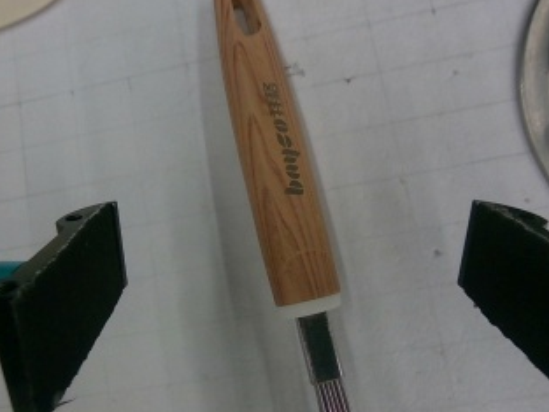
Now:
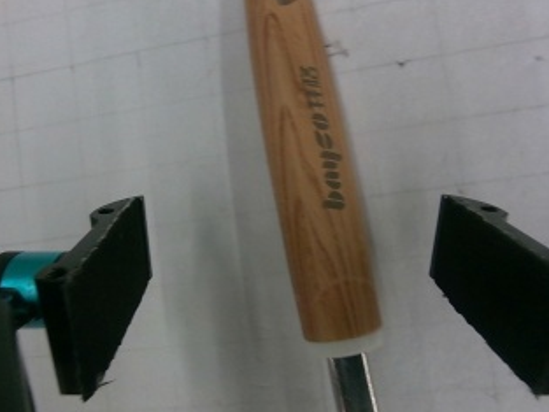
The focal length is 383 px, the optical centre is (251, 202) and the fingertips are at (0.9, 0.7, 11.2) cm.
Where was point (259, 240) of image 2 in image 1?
[237, 230]
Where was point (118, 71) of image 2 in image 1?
[112, 94]
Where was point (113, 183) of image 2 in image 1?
[109, 188]
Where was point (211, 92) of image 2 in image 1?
[192, 108]
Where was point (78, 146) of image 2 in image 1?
[77, 158]
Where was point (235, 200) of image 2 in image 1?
[216, 198]
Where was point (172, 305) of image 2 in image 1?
[162, 292]
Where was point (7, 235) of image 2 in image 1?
[14, 240]
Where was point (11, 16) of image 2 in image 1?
[18, 51]
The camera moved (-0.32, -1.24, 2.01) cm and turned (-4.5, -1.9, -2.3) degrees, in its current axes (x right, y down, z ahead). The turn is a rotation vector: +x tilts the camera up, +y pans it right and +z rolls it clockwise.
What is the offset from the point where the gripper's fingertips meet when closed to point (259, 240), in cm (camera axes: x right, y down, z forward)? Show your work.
Match in image 1: (237, 230)
Lens distortion: small
Without the rotation = (237, 230) rotated by (4.5, 1.9, 2.3) degrees = (249, 200)
Disparity in y = 200 - 240 = -40 px
Pixels from centre = 200 - 202 = -2 px
Depth = (focal length * move down - pixels from centre * move ahead) / disparity = (383 * (-1.24) - (-2) * 2.01) / (-40) = (-474.92 - (-4.02)) / (-40) = -470.9 / (-40) = 11.8 cm
Right of the camera = (x - centre x) * depth / focal length = (259 - 251) * 11.8 / 383 = 0.2 cm
Down from the camera = (y - centre y) * depth / focal length = (240 - 202) * 11.8 / 383 = 1.2 cm
From the fingertips = (right, down, depth) - fingertips = (0.2, 1.2, 11.8) - (0.9, 0.7, 11.2) = (-0.7, 0.5, 0.6) cm
Between the fingers? yes
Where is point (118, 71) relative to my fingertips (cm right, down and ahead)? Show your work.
Match in image 1: (112, 94)
Lens distortion: small
Without the rotation = (112, 94) rotated by (4.5, 1.9, 2.3) degrees = (128, 57)
Disparity in y = 57 - 71 = -14 px
Pixels from centre = 57 - 202 = -145 px
Depth = (focal length * move down - pixels from centre * move ahead) / disparity = (383 * (-1.24) - (-145) * 2.01) / (-14) = (-474.92 - (-291.45)) / (-14) = -183.47 / (-14) = 13.1 cm
Right of the camera = (x - centre x) * depth / focal length = (118 - 251) * 13.1 / 383 = -4.5 cm
Down from the camera = (y - centre y) * depth / focal length = (71 - 202) * 13.1 / 383 = -4.5 cm
From the fingertips = (right, down, depth) - fingertips = (-4.5, -4.5, 13.1) - (0.9, 0.7, 11.2) = (-5.4, -5.2, 1.9) cm
Between the fingers? no
